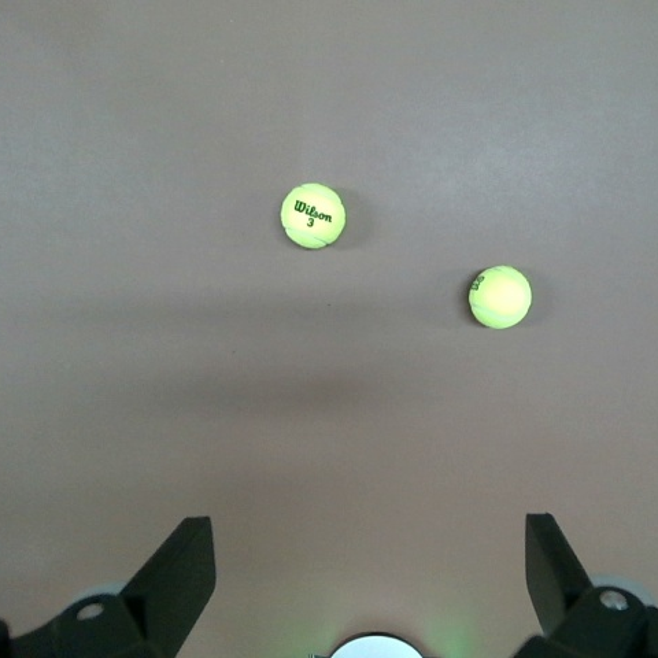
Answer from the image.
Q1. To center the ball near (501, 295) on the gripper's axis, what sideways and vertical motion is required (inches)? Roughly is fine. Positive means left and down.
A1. (-5, -2)

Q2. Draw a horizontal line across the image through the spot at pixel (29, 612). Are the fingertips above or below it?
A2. above

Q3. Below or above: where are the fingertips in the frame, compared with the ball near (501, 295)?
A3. below

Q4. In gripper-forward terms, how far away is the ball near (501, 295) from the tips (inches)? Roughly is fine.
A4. 16

